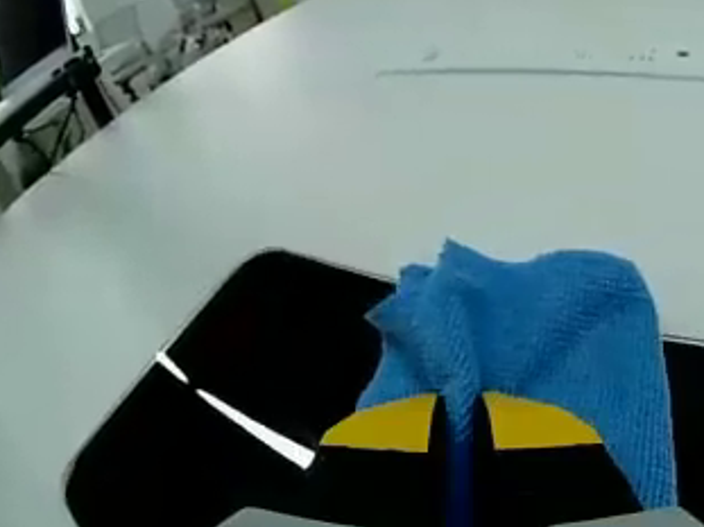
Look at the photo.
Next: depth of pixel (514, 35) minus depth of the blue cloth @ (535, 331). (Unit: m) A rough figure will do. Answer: Pixel (514, 35) sits 0.23 m further back.
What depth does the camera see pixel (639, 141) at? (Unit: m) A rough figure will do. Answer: Pixel (639, 141) sits about 0.20 m away.
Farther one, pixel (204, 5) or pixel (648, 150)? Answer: Probably pixel (204, 5).
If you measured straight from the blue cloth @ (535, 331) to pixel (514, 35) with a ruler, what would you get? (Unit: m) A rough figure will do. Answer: Just about 0.33 m.
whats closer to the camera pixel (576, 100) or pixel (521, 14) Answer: Pixel (576, 100) is nearer the lens.
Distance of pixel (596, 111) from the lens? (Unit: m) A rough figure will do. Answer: Somewhere near 0.23 m.
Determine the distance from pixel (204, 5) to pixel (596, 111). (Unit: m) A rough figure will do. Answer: 4.00 m
